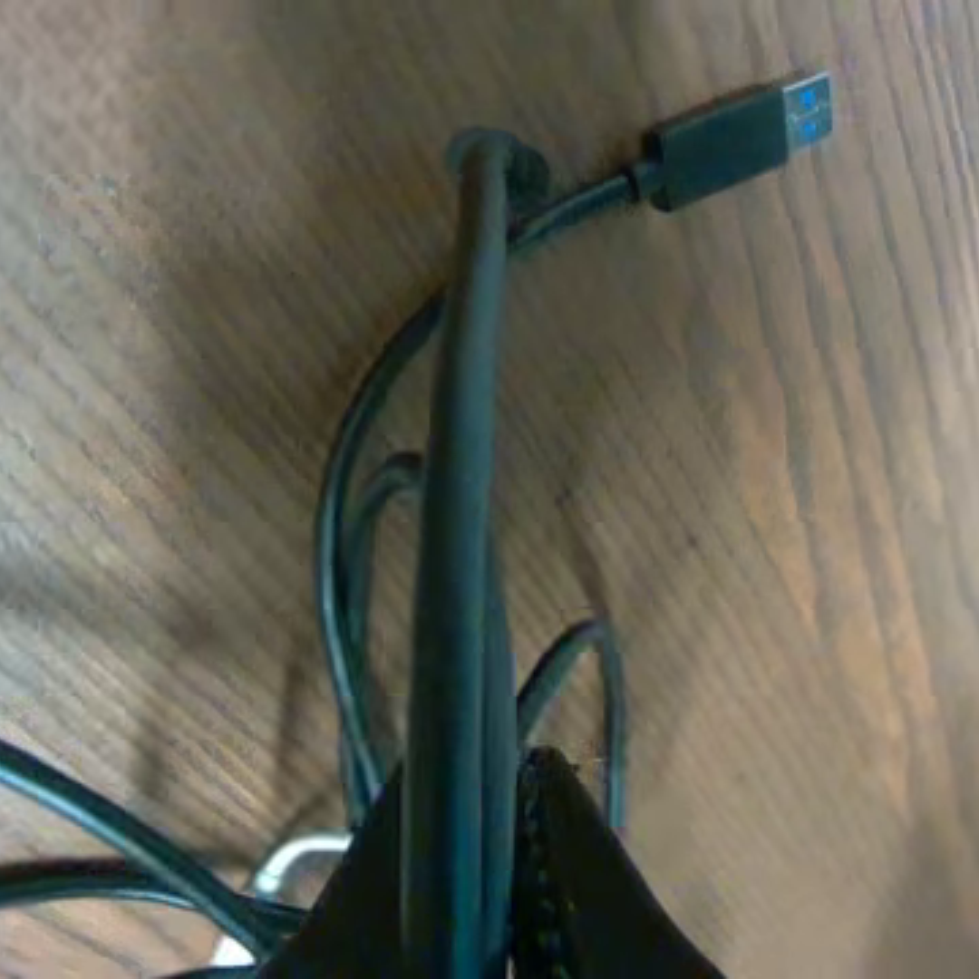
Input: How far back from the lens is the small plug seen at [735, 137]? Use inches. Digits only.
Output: 6.5
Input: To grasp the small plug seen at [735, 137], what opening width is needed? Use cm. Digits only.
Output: 1.5
